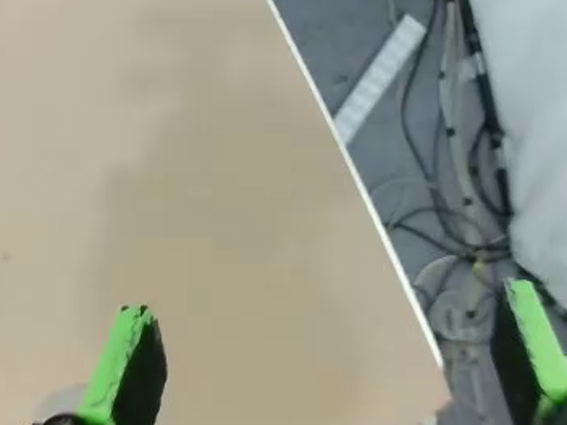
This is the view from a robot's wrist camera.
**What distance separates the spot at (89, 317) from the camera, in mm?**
Estimated at 327 mm.

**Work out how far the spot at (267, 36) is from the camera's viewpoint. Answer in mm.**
326 mm.

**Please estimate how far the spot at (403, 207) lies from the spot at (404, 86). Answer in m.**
About 0.258 m apart.

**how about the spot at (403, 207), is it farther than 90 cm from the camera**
yes

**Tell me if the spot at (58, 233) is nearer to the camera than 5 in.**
no

